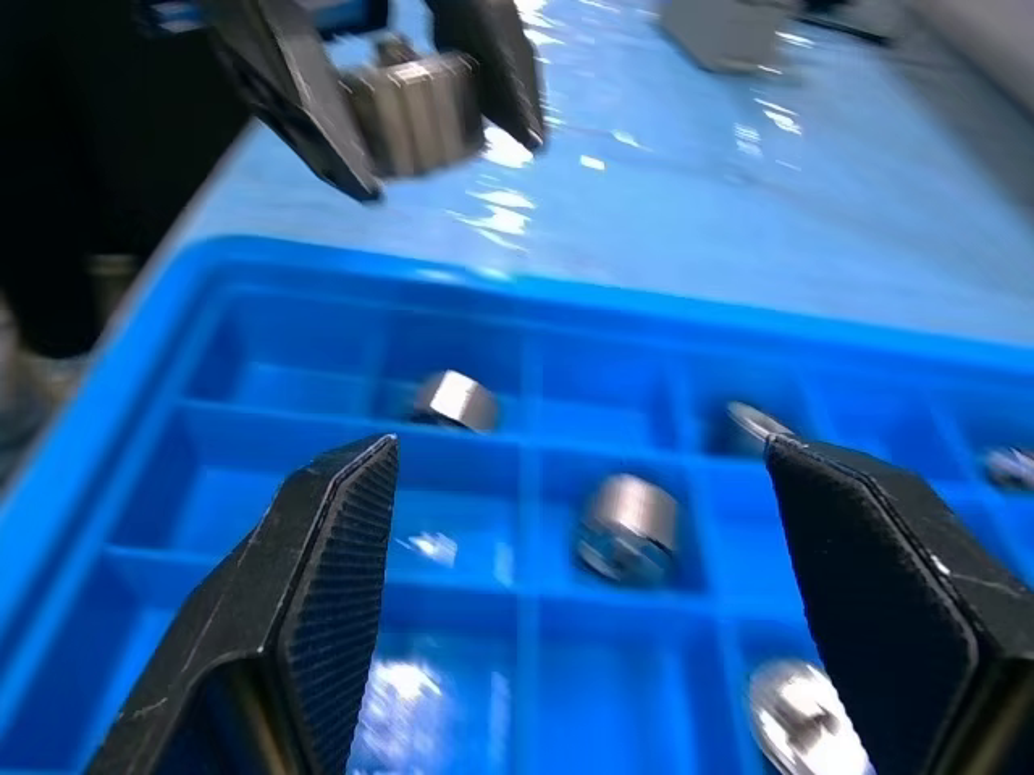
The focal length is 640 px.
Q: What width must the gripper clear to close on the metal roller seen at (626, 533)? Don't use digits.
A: One inch
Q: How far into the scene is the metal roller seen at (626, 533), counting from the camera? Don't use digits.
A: Seven inches
